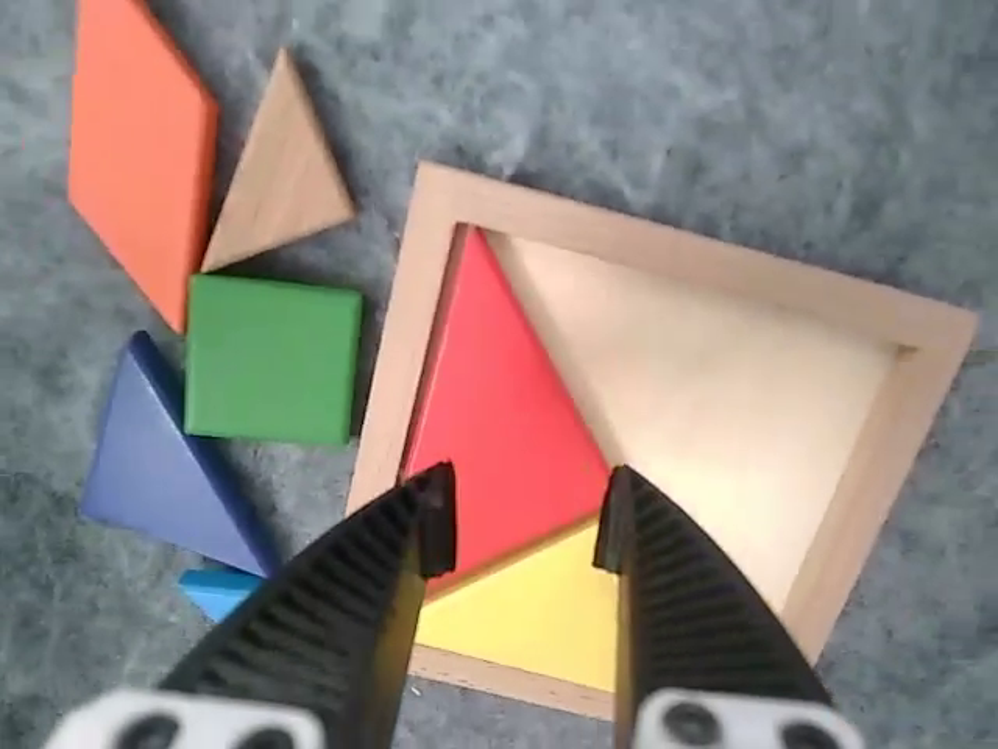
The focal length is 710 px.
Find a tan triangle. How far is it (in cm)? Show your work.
Location: (278, 178)
Edges: (240, 158), (350, 197)
Size in the image = sqrt((350 - 240)^2 + (197 - 158)^2) = 117 px
Actual size: about 2.3 cm
Distance = focal length * actual size / size in the image = 710 * 2.3 / 117 = 14.0 cm
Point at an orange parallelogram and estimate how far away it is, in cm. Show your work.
Location: (138, 149)
Edges: (68, 162), (215, 168)
Size in the image = sqrt((215 - 68)^2 + (168 - 162)^2) = 147 px
Actual size: about 3.1 cm
Distance = focal length * actual size / size in the image = 710 * 3.1 / 147 = 15.0 cm
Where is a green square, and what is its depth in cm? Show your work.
Location: (268, 356)
Edges: (184, 352), (356, 367)
Size in the image = sqrt((356 - 184)^2 + (367 - 352)^2) = 173 px
Actual size: about 3.7 cm
Distance = focal length * actual size / size in the image = 710 * 3.7 / 173 = 15.2 cm
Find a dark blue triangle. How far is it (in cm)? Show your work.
Location: (158, 470)
Edges: (94, 519), (218, 444)
Size in the image = sqrt((218 - 94)^2 + (519 - 444)^2) = 145 px
Actual size: about 3.5 cm
Distance = focal length * actual size / size in the image = 710 * 3.5 / 145 = 17.1 cm
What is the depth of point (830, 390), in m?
0.16
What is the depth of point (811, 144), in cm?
15.0
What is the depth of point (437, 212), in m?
0.15
